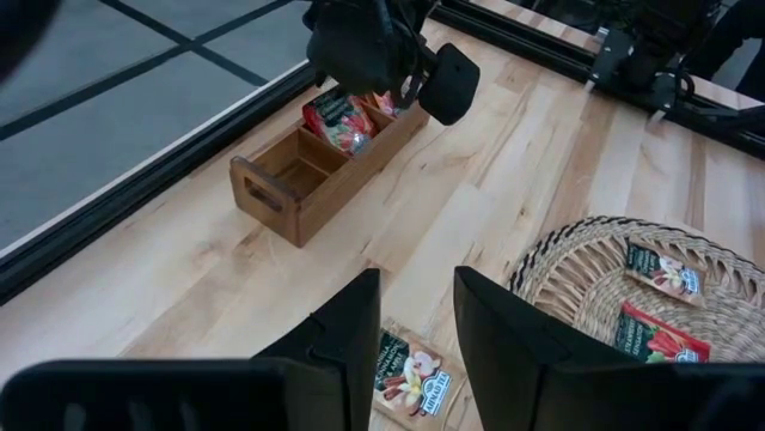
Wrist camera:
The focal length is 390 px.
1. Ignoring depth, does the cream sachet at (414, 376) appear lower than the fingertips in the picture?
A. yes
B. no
A
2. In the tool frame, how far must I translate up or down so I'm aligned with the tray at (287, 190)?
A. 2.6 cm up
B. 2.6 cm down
B
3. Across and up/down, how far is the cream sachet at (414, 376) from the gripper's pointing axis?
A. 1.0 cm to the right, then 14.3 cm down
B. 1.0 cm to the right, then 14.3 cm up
A
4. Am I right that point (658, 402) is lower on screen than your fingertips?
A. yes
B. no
A
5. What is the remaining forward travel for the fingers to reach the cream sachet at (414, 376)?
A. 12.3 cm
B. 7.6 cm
A
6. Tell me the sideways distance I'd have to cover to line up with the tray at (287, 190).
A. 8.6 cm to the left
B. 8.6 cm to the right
A
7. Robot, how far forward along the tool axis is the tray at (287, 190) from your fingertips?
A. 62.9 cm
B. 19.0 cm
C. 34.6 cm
B
